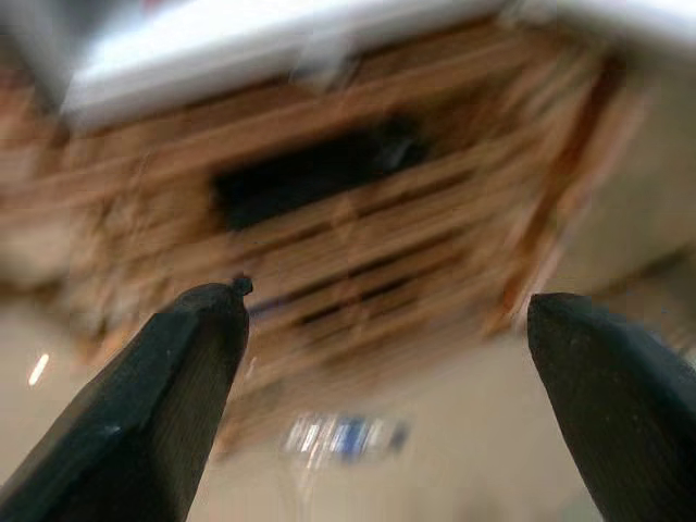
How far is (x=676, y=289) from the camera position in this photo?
952 mm

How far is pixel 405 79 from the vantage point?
386 millimetres

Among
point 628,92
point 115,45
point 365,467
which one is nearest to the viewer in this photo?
point 115,45

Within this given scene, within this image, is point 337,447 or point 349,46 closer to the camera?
point 349,46

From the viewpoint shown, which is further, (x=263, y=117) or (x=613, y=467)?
(x=263, y=117)

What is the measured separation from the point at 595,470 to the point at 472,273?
0.745 metres

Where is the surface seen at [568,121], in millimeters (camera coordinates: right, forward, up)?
(268, 547, 176)

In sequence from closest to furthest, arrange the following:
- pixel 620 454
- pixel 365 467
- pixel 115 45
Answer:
pixel 620 454 < pixel 115 45 < pixel 365 467

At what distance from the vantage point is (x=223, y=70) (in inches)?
13.55

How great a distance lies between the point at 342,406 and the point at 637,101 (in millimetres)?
658

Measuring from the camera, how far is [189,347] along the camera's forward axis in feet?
0.226

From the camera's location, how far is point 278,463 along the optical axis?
0.791m

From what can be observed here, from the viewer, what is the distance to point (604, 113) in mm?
510

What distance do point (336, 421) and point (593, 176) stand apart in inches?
23.11

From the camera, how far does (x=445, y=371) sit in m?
0.878

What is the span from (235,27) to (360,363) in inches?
26.52

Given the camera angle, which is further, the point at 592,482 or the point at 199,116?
the point at 199,116

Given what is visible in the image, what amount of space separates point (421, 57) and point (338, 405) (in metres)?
0.638

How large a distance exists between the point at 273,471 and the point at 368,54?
69.8 cm

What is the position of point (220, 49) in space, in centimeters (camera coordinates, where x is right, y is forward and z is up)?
(-10.0, 33.4, 16.2)

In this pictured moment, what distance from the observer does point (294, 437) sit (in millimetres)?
816

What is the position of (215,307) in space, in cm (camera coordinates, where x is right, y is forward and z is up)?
(-2.5, 8.2, -0.8)

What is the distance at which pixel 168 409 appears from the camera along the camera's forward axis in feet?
0.205
